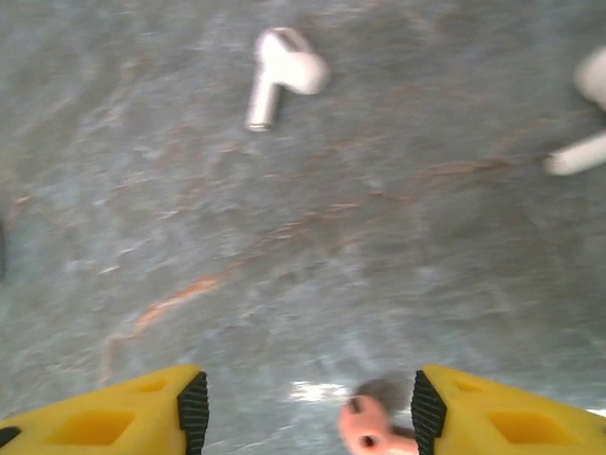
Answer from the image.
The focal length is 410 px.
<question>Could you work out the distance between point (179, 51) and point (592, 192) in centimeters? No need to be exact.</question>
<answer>approximately 15cm</answer>
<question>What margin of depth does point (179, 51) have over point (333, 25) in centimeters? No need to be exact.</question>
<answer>approximately 3cm</answer>
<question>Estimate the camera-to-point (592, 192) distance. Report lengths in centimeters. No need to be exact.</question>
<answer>approximately 10cm</answer>
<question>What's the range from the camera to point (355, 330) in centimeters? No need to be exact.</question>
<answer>approximately 14cm</answer>
